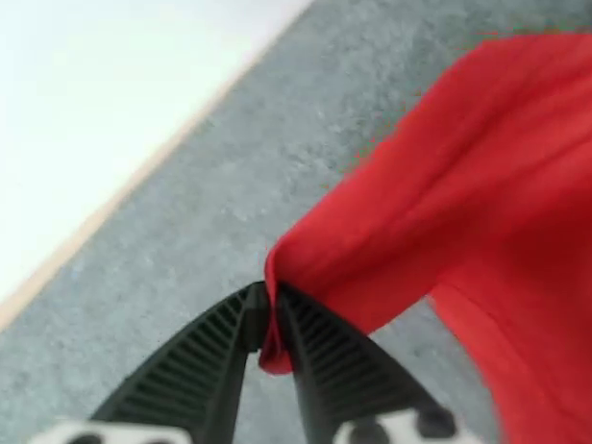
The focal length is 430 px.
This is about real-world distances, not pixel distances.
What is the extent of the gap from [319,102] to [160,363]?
237mm

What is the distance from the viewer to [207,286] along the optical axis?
12.27 inches

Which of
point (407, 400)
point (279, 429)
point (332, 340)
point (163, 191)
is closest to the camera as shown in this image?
point (407, 400)

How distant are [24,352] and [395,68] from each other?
1.270 feet

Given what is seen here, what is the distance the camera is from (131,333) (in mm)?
336

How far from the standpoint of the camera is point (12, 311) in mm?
405

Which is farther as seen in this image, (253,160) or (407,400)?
(253,160)

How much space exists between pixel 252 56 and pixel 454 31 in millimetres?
146

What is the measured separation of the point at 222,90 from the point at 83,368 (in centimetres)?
24.9

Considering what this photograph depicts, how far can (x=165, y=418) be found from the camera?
7.9cm

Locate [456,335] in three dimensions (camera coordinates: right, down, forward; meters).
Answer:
(0.085, 0.060, 0.229)

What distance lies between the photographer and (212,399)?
0.09 m

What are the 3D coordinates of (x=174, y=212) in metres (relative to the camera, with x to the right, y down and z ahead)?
(-0.095, -0.007, 0.338)

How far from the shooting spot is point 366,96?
0.928 feet

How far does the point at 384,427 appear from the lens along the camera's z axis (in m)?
0.07

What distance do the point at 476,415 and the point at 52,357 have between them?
33.3 centimetres

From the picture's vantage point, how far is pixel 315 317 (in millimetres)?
115

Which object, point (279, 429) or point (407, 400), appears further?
point (279, 429)

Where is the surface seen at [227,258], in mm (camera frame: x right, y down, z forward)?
(-49, 26, 309)

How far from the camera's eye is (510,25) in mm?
249

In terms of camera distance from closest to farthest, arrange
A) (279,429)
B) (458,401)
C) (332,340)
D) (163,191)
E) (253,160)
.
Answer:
(332,340) → (458,401) → (279,429) → (253,160) → (163,191)

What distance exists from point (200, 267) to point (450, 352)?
17.8cm

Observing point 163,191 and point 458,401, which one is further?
point 163,191
